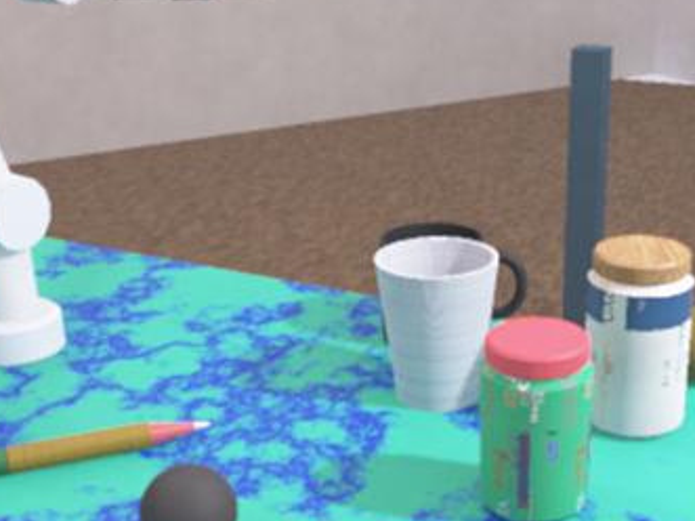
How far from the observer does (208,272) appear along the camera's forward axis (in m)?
1.14

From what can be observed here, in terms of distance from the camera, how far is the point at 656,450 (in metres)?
0.75

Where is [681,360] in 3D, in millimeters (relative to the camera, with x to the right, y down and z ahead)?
(227, 68, 754)

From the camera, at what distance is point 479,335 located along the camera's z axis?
811mm

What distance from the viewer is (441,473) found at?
740mm

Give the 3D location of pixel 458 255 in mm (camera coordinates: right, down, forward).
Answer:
(84, -4, 855)

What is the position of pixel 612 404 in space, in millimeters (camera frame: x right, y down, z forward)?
(182, 99, 762)

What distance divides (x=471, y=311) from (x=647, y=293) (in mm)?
128

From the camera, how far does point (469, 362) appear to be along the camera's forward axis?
0.81 meters

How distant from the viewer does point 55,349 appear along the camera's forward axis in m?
0.95

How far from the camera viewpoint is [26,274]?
36.86 inches

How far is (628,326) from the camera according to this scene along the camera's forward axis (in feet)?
2.42

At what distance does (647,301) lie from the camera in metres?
0.73
